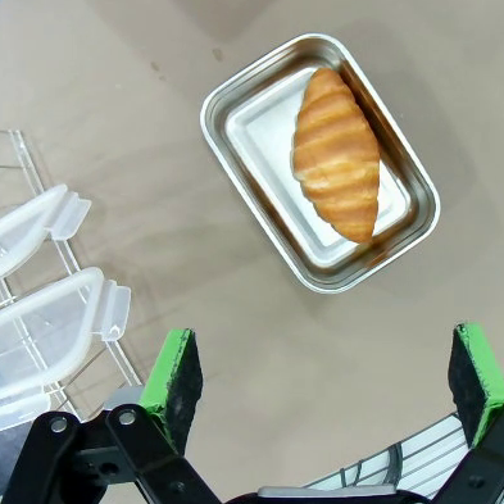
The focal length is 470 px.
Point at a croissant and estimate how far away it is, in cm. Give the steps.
Position in the image: (336, 159)
Edges: (331, 226), (342, 80)
Span in the image = √((342 - 331)² + (226 - 80)²) = 146 px
Actual span ≈ 11.9 cm
Distance = focal length × actual span / span in the image = 470 × 11.9 / 146 = 38.3 cm
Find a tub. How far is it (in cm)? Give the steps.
Position in the image: (210, 118)
Edges: (255, 62), (388, 265)
Span in the image = √((388 - 255)² + (265 - 62)²) = 243 px
Actual span ≈ 18.6 cm
Distance = focal length × actual span / span in the image = 470 × 18.6 / 243 = 36.0 cm
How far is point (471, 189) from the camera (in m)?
0.408
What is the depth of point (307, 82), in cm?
39.6
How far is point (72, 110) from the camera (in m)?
0.391
